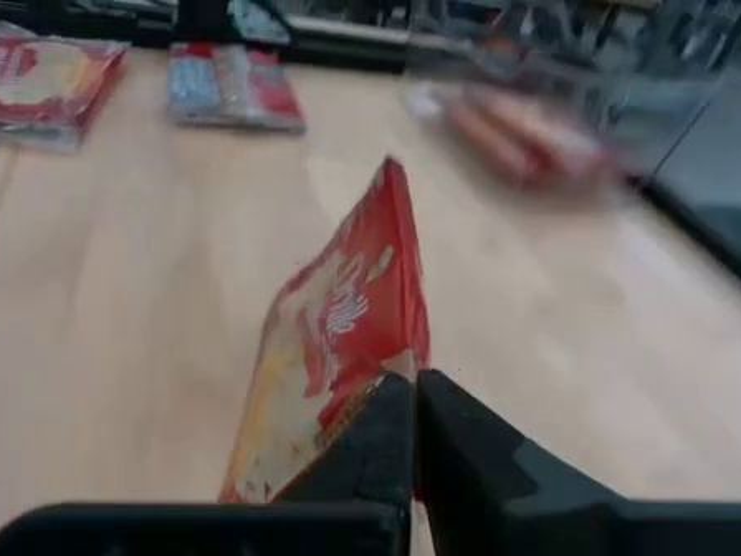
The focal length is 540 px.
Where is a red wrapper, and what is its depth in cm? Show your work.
Location: (229, 85)
Edges: (171, 81), (292, 90)
Size in the image = sqrt((292 - 171)^2 + (90 - 81)^2) = 121 px
Actual size ≈ 10.0 cm
Depth = focal length * actual size / size in the image = 540 * 10.0 / 121 = 44.6 cm
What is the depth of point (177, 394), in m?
0.221
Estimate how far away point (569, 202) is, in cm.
43.3
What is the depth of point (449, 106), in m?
0.483
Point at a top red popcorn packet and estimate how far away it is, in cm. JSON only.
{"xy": [23, 85], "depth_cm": 37.1}
